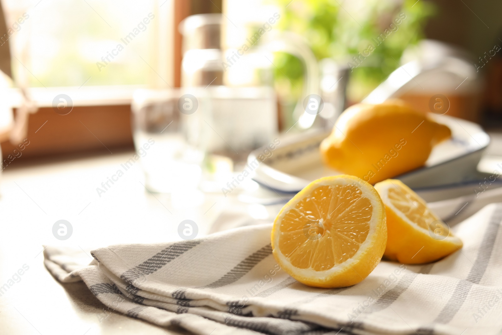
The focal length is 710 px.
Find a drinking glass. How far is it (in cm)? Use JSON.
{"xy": [169, 137], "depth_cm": 58.9}
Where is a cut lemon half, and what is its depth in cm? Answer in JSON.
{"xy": [331, 232], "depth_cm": 37.5}
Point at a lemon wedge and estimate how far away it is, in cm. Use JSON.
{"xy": [413, 226], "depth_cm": 39.7}
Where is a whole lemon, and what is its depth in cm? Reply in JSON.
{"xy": [381, 140], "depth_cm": 48.0}
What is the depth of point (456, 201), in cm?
46.4
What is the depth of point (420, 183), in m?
0.48
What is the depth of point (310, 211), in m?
0.38
